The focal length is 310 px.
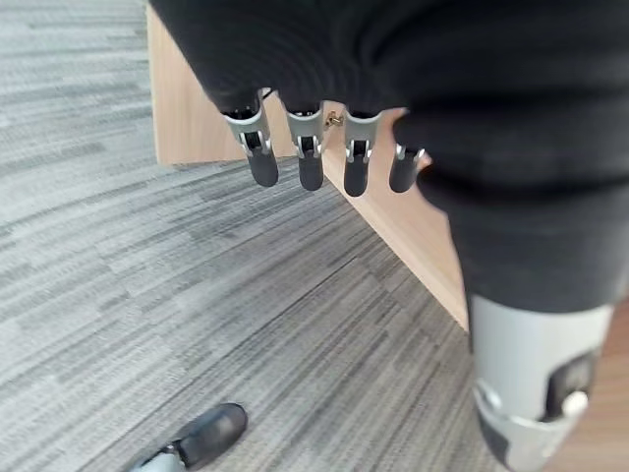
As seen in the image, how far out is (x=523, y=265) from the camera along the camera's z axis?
0.057 meters

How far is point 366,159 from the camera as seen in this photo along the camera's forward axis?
0.171 meters

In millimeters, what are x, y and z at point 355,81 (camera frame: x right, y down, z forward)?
(8, -39, 70)

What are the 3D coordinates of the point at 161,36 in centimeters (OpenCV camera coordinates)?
(-19.5, -26.6, 37.8)

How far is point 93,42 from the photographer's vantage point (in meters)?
0.699

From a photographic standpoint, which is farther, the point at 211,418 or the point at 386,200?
the point at 386,200

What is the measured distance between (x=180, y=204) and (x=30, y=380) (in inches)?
12.75

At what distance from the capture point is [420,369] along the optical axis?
577 millimetres

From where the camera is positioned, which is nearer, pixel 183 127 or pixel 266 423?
pixel 266 423

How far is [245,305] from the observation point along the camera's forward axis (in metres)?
0.506

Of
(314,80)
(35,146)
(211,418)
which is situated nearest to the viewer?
(314,80)

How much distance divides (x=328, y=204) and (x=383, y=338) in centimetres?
32.7

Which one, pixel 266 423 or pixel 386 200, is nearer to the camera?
pixel 266 423

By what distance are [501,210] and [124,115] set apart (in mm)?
760

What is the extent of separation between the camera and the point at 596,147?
0.045 metres

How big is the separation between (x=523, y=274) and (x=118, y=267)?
0.530 meters

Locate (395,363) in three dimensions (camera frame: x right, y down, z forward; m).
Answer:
(0.137, 0.201, 0.561)

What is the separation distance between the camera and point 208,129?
20.63 inches

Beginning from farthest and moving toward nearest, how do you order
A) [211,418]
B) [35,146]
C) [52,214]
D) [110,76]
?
[110,76] > [35,146] > [52,214] > [211,418]

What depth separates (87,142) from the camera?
1.831 ft

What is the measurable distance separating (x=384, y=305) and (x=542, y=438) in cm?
56.1

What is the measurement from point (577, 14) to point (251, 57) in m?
0.059

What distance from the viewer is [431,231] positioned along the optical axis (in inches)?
28.61
